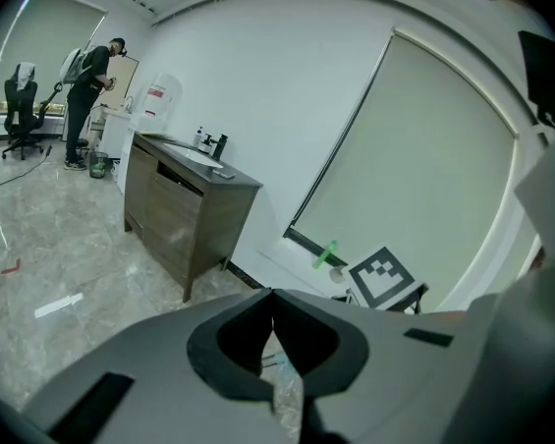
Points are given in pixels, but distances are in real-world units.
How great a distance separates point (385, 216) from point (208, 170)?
1136mm

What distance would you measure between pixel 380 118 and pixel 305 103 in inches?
21.51

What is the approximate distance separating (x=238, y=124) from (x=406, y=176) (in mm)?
1234

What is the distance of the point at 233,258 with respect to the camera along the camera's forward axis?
117.7 cm

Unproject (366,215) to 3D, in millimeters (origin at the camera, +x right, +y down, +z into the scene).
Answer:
(630, -41, 967)

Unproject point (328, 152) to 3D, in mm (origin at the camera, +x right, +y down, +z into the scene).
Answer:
(299, -400, 793)

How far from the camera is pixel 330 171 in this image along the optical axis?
983 millimetres

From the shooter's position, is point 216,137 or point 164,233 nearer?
point 164,233

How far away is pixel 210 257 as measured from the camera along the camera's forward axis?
839mm

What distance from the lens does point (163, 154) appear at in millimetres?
561

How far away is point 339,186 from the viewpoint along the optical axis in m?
0.985

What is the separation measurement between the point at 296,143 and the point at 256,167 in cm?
29.6

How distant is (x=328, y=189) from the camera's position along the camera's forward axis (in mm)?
1013

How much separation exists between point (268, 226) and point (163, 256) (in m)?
0.678

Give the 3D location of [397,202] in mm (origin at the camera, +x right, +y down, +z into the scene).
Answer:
(835, -126, 882)

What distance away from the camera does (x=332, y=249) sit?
3.197ft

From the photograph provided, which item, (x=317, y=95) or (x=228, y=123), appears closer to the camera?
(x=317, y=95)

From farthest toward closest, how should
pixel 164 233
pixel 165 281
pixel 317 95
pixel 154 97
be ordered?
pixel 154 97
pixel 165 281
pixel 317 95
pixel 164 233

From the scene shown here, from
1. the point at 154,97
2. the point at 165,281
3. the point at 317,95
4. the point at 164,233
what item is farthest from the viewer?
the point at 154,97

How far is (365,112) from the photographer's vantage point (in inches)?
32.06

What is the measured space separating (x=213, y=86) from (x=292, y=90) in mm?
708

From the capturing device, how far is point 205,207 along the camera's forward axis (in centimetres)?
57.2

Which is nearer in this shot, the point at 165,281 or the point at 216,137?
the point at 165,281
